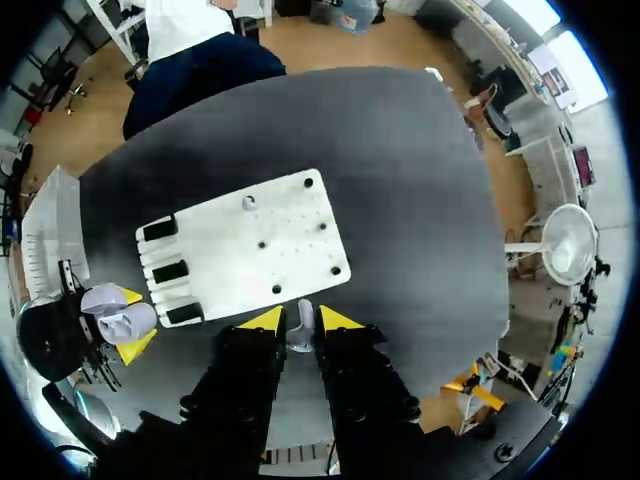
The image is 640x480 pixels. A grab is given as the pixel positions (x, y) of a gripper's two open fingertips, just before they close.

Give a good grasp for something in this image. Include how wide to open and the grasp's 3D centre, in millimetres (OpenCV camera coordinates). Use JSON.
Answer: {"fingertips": [[164, 215], [169, 244]], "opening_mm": 44, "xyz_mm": [-200, -5, 251]}

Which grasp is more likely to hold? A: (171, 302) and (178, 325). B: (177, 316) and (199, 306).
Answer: A

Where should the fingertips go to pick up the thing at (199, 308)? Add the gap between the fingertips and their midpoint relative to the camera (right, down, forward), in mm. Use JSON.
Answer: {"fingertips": [[183, 297], [192, 325]], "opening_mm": 44, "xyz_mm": [-170, 112, 250]}

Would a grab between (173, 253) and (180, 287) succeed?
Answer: Yes

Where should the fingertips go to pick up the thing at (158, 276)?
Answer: [[171, 256], [180, 285]]

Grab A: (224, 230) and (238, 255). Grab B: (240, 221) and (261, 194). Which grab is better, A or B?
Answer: B

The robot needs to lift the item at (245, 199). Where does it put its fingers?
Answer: [[239, 214], [261, 200]]

